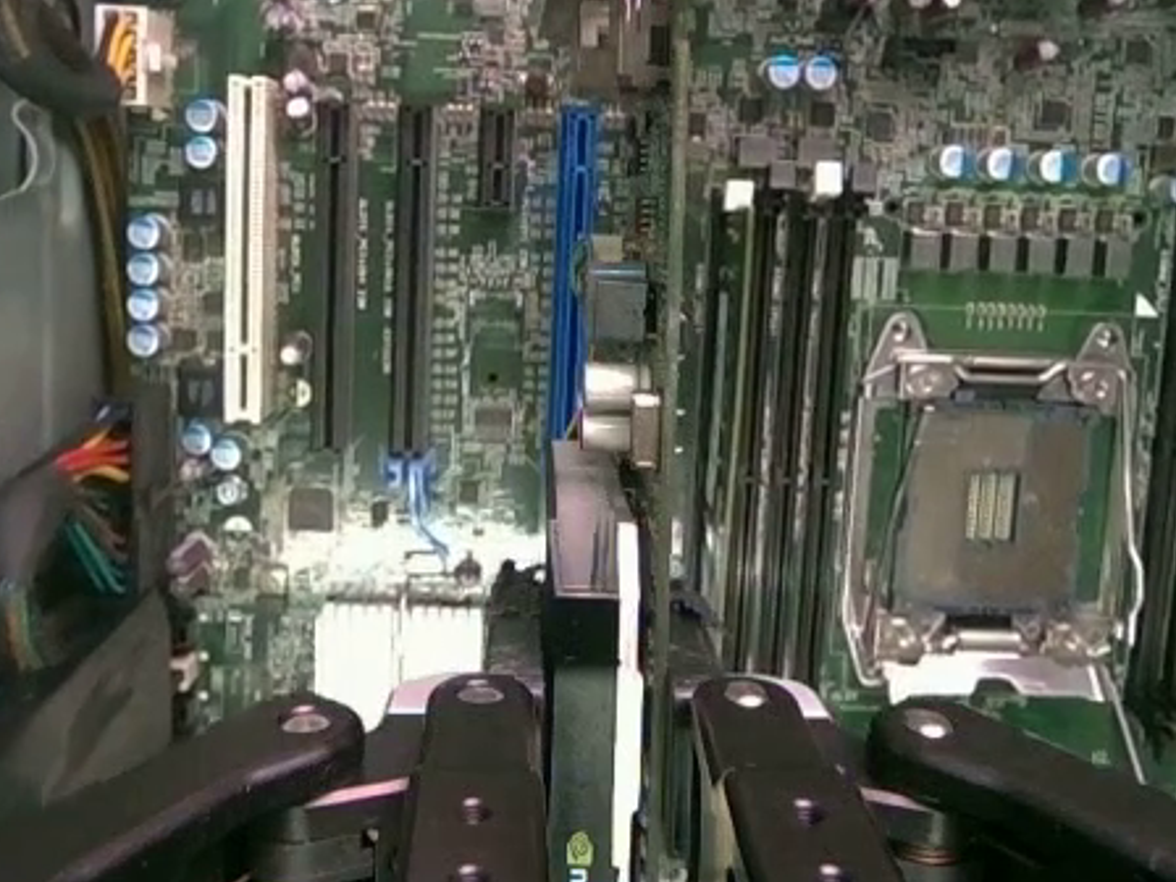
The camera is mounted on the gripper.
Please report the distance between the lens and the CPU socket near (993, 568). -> I'd estimate 11.0 in.
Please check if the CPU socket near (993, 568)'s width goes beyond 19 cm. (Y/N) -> N.
